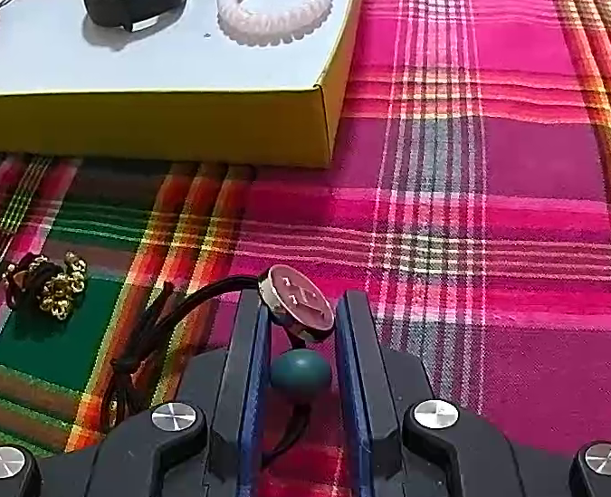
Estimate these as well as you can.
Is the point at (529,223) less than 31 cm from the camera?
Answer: yes
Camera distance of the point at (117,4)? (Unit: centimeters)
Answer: 22
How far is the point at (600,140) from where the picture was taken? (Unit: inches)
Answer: 7
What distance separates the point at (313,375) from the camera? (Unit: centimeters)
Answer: 11
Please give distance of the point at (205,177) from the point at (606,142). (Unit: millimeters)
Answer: 136
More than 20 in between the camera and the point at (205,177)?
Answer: no
